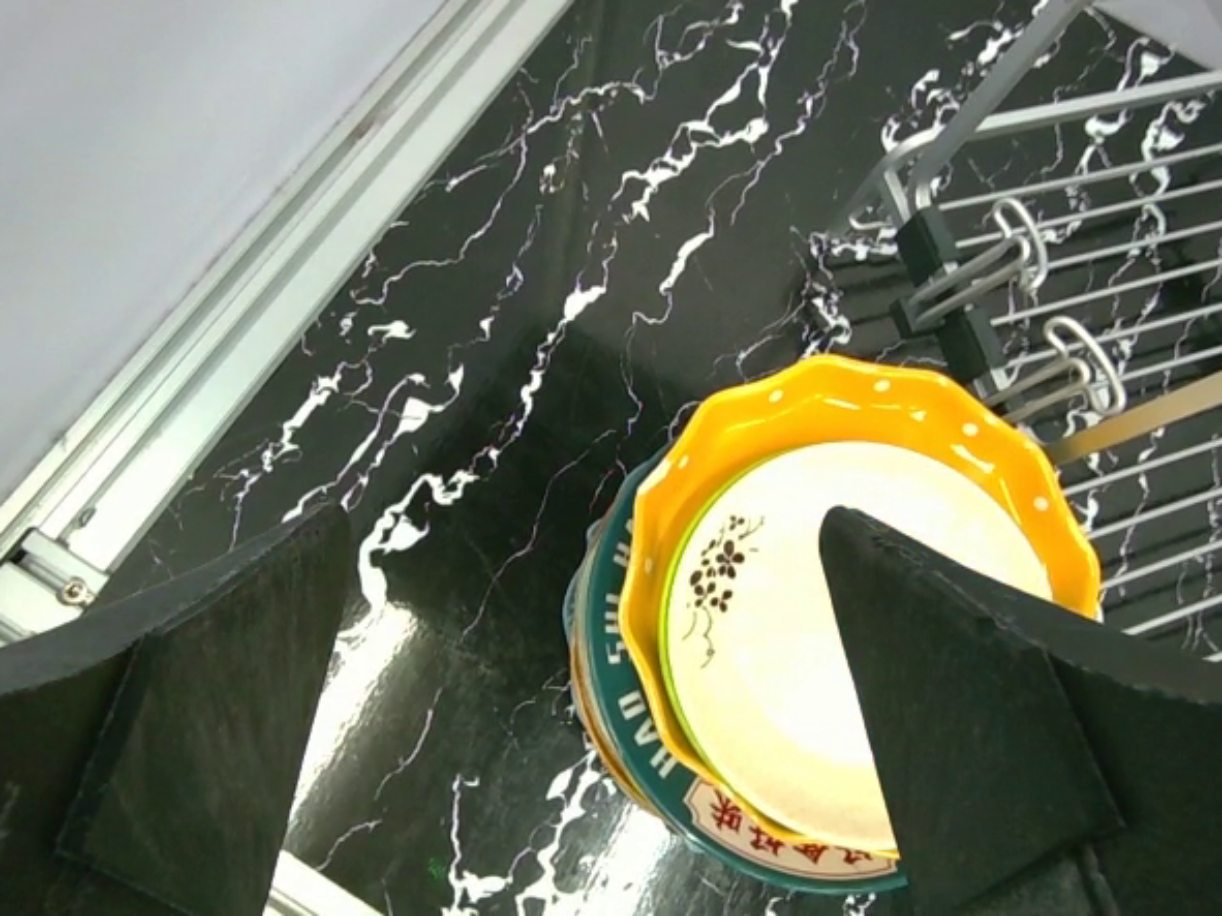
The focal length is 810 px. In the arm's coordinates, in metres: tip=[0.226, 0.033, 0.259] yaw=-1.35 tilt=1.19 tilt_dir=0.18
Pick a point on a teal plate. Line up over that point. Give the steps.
Teal plate: pixel (693, 807)
Spot straight below the gripper: (534, 633)
Error right in the picture ≈ 0.061 m
Error up in the picture ≈ -0.069 m
Picture right, in the arm's axes = (cos(yaw), sin(yaw)) = (cos(-1.35), sin(-1.35)) = (0.219, -0.976)
Picture up, in the arm's axes = (-sin(yaw), cos(yaw)) = (0.976, 0.219)
Move = error right · picture right + error up · picture up = 0.061 · (0.219, -0.976) + (-0.069) · (0.976, 0.219) = (-0.054, -0.075) m
Goal = tip + move = (0.226, 0.033) + (-0.054, -0.075) = (0.172, -0.042) m
Distance to move = √((-0.054)² + (-0.075)²) = 0.092 m
Lined up already (within 0.02 m)? 0.092 ≥ 0.02, so no
